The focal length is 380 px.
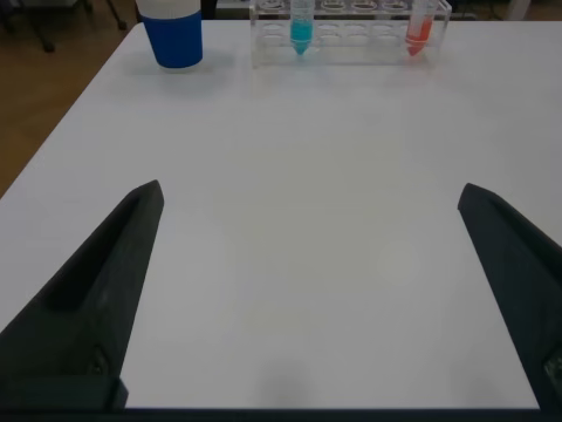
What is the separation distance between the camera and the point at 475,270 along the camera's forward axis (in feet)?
0.89

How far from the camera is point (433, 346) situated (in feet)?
0.76

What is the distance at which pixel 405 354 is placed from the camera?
22.9cm

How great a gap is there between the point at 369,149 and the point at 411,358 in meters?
0.20

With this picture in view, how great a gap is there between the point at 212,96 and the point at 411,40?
10.06 inches

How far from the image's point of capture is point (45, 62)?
2.10 m

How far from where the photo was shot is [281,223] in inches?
11.90

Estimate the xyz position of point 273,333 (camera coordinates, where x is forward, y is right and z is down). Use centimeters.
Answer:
(23.8, -0.5, 7.7)

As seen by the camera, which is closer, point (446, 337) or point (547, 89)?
point (446, 337)

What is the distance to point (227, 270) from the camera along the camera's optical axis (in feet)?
0.89

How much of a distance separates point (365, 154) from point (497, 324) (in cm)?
18.5

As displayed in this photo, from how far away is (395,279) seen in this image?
0.27 metres

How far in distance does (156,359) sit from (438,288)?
0.624ft

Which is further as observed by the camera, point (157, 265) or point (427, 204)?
point (427, 204)

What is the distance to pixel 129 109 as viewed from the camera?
0.41m

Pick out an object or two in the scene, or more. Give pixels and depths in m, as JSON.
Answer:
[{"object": "blue-and-white paper cup", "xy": [172, 27], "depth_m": 0.430}]

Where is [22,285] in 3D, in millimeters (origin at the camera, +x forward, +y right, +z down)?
(261, -179, 52)

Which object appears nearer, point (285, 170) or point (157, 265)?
point (157, 265)
